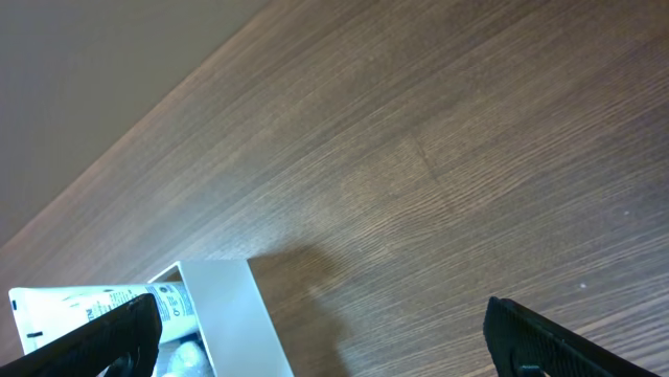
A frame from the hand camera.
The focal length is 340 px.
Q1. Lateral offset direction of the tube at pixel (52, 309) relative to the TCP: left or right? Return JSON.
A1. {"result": "left"}

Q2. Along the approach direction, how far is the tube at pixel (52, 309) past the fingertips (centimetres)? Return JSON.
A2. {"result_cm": 10.6}

